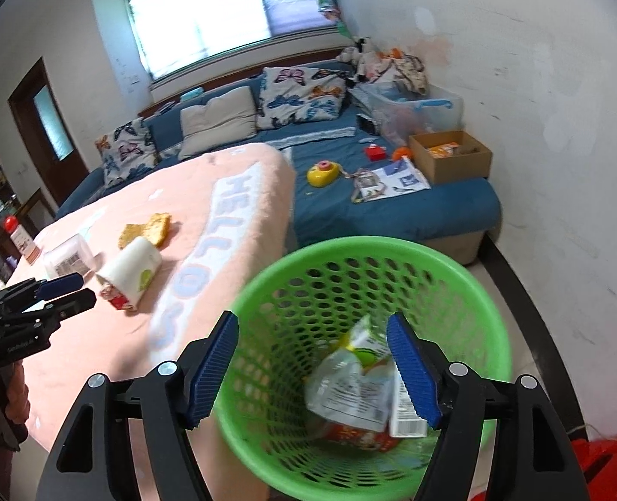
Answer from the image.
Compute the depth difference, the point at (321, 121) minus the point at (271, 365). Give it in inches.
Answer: About 48 in.
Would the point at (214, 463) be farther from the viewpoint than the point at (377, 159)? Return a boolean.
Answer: False
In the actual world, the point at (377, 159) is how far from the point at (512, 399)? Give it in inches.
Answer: About 41 in.
